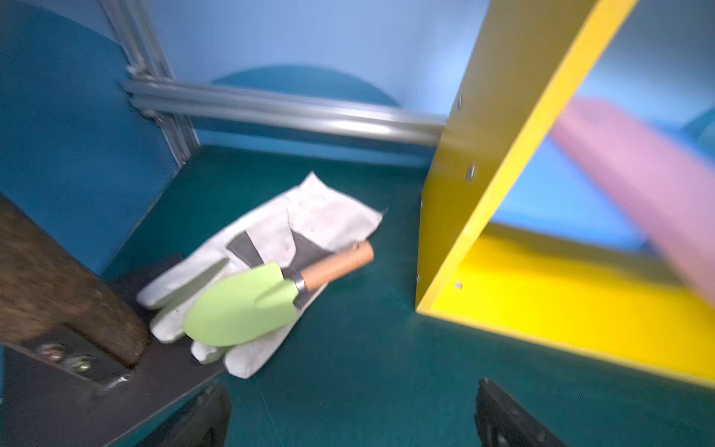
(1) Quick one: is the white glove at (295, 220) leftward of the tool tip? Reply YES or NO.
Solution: YES.
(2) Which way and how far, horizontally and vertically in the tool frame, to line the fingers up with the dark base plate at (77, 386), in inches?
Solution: Left 8.6 inches, down 3.7 inches.
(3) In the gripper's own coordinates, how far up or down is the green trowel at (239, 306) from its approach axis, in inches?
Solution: Down 2.8 inches.
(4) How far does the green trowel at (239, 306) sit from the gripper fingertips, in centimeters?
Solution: Around 18.0 centimeters.
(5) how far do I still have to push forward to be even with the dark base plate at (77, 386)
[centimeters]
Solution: Around 6.6 centimeters.
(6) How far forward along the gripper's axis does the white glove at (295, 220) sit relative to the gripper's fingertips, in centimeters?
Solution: Around 23.1 centimeters.
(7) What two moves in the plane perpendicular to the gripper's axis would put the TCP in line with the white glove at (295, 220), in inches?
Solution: Left 2.9 inches, down 1.2 inches.
